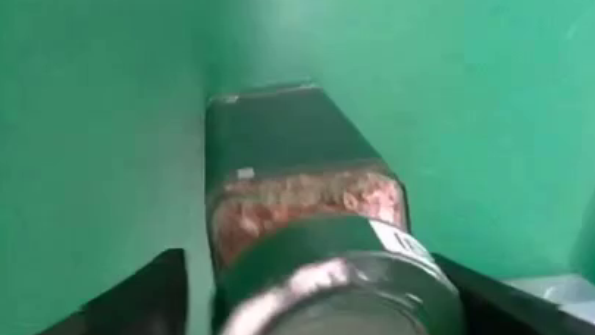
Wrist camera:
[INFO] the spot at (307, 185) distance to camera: 4in.
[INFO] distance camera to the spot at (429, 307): 3in.
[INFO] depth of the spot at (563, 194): 8in.
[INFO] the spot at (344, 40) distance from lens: 7in.
